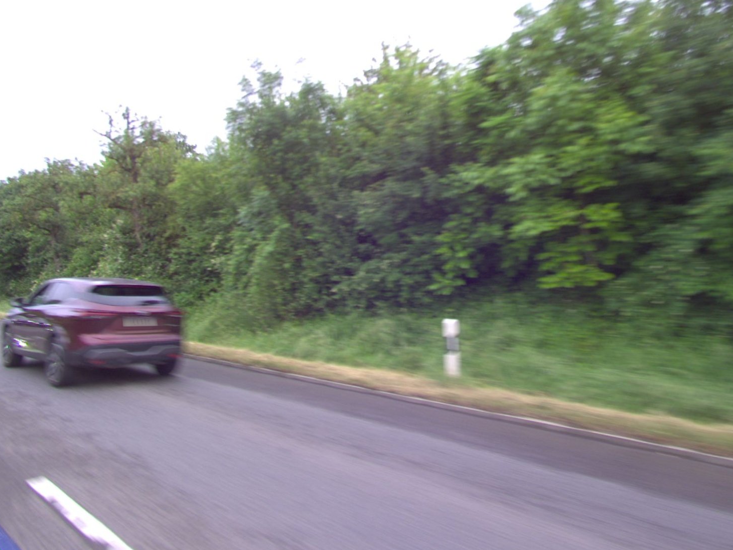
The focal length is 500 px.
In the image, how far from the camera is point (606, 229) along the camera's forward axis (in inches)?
449

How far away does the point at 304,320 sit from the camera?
1445 cm

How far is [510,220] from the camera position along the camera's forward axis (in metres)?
12.1

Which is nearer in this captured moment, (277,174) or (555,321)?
(555,321)

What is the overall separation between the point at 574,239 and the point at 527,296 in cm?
168

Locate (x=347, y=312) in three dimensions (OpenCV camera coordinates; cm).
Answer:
(-53, 103, 1389)

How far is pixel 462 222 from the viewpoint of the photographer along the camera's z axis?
1180 cm

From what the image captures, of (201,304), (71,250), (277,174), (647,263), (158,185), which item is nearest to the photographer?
(201,304)

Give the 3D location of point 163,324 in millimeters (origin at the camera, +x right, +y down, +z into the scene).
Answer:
(-2503, 593, 6235)

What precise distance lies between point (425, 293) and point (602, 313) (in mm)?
4100

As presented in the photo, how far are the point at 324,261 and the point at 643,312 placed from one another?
7.94 metres

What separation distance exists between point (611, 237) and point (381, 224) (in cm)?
524

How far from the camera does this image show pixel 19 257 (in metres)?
34.0

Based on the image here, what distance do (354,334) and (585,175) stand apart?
654cm

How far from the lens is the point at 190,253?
2027cm

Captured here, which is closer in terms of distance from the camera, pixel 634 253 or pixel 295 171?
pixel 634 253

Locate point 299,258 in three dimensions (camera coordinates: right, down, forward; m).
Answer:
(-1.97, -0.49, 14.76)

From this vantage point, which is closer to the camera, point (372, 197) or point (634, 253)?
point (634, 253)

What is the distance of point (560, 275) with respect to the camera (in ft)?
33.7

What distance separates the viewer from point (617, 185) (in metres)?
10.8

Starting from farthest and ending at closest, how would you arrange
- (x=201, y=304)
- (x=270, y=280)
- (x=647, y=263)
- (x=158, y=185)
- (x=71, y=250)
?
(x=71, y=250)
(x=158, y=185)
(x=270, y=280)
(x=647, y=263)
(x=201, y=304)

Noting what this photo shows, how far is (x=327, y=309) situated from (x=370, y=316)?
1.89 metres

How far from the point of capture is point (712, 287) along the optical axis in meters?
8.62
